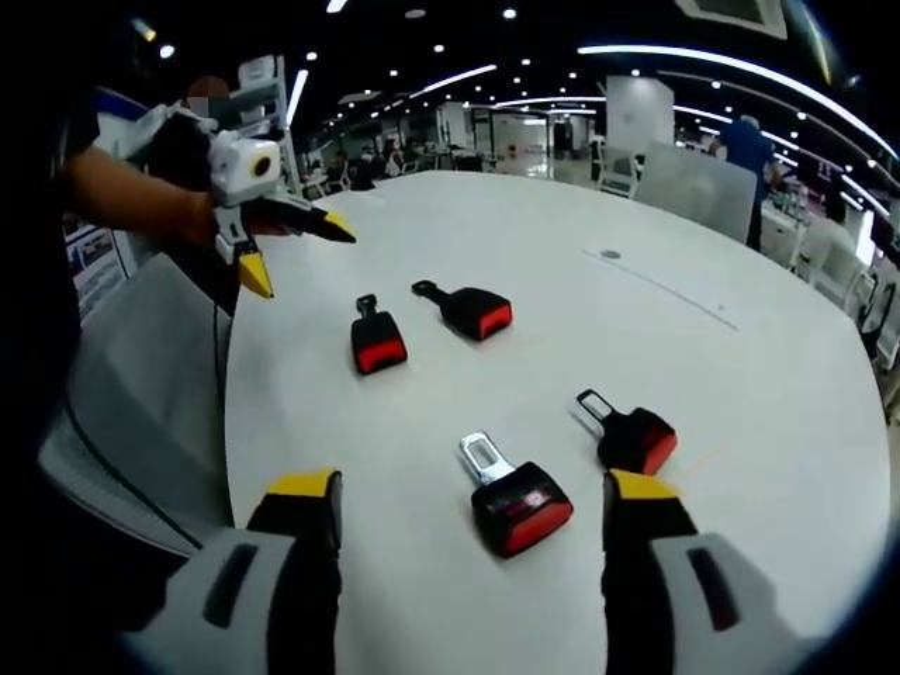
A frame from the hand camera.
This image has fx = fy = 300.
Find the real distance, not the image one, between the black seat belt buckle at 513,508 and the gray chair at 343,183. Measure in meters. Close to 5.326 meters.
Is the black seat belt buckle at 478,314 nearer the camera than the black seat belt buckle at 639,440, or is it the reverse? That's the black seat belt buckle at 639,440.
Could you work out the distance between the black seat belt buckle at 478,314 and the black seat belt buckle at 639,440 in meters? About 0.180 meters, straight-line.
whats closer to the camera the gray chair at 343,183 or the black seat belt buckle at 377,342 The nearer one is the black seat belt buckle.
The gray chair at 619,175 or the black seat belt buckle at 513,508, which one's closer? Going with the black seat belt buckle.
